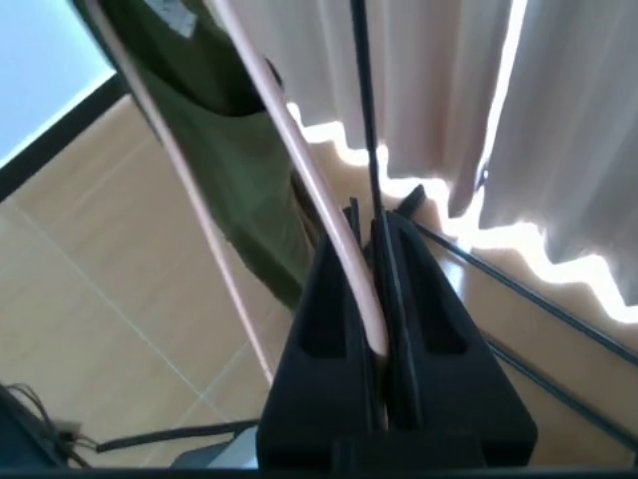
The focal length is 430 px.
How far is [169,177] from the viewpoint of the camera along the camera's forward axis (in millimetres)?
1407

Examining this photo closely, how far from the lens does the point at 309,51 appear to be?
3.056 feet

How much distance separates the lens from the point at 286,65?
1.027 m

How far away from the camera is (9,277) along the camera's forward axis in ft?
4.542

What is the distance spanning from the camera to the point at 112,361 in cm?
118.1

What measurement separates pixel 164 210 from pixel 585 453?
4.077 ft

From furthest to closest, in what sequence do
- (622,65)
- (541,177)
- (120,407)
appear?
1. (120,407)
2. (541,177)
3. (622,65)

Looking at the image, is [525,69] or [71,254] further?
[71,254]

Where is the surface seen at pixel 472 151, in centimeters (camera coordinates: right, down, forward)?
(32.5, -18.8, 90.2)

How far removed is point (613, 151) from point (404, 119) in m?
0.395

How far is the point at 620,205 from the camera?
2.526 ft

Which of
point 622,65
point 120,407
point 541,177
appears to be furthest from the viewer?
point 120,407

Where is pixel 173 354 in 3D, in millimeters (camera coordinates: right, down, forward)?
(-382, 302, 1145)

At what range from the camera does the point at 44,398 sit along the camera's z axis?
1.180m

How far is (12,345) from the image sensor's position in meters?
1.278

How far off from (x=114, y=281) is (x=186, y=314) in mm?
273

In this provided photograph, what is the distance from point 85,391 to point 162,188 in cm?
62.4

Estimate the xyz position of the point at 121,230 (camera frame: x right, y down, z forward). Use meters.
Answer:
(-0.611, -0.027, 1.358)

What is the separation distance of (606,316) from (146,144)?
143.3 cm

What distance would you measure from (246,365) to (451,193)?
2.188ft

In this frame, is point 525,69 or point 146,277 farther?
point 146,277

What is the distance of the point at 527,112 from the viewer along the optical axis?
0.715 m
